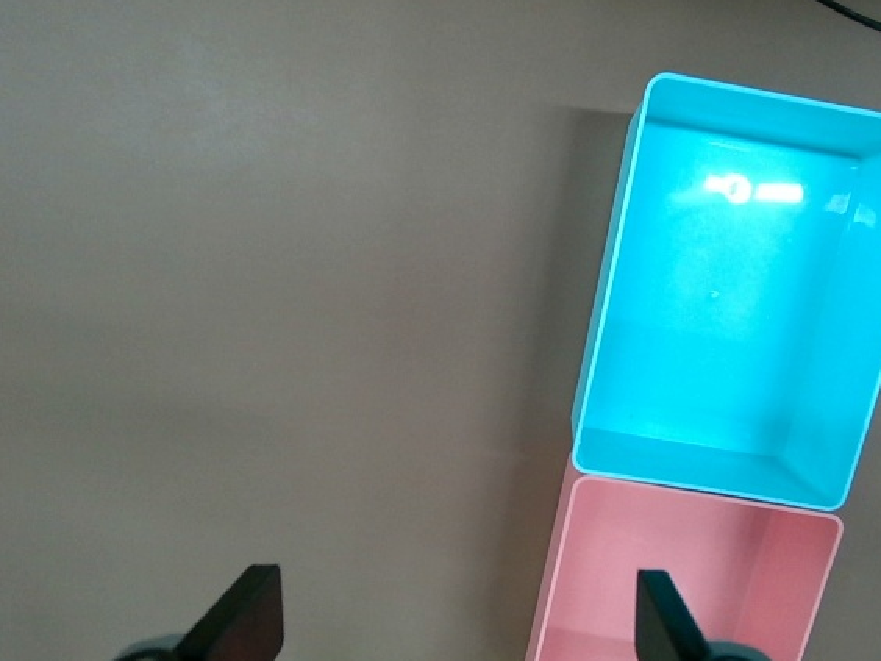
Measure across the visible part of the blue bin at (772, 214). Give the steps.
Physical size ≈ 32.2 cm
Edges: (720, 493), (798, 99)
Size in pixels = √((798 - 720)² + (493 - 99)²) = 402 px
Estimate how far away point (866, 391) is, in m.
0.51
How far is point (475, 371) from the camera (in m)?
0.59
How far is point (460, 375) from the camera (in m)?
0.59
